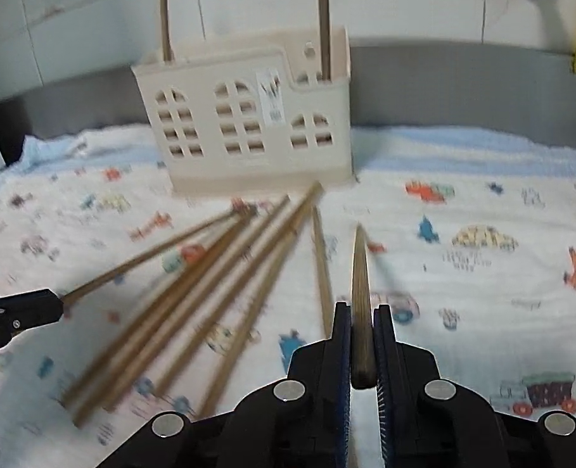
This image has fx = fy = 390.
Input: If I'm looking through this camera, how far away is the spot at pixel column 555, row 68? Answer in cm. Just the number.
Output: 32.7
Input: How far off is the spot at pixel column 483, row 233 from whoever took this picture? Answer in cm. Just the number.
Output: 29.2
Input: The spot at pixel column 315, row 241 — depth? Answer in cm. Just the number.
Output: 31.5
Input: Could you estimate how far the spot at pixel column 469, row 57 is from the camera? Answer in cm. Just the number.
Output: 35.3
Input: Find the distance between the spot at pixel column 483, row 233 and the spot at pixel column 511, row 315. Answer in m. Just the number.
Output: 0.085
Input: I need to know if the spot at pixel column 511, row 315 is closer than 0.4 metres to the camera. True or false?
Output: true
